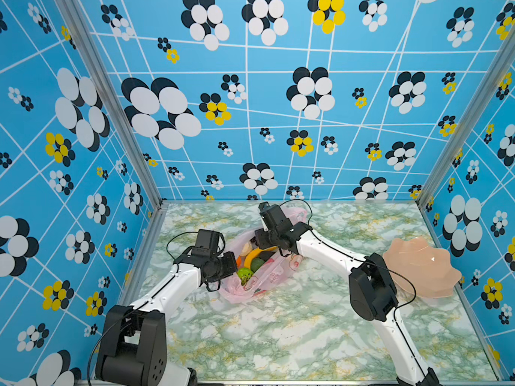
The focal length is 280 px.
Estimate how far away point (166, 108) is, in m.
0.94
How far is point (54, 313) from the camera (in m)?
0.69
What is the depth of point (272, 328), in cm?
87.8
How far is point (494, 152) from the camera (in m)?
0.86
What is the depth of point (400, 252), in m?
1.03
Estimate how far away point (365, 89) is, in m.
0.90
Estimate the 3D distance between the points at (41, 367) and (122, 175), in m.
0.63
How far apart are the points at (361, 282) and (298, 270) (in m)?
0.44
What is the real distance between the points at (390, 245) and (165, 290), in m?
0.81
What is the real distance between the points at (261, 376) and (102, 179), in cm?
78.4
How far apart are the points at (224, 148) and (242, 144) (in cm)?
7.4
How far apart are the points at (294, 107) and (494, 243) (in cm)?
77.7
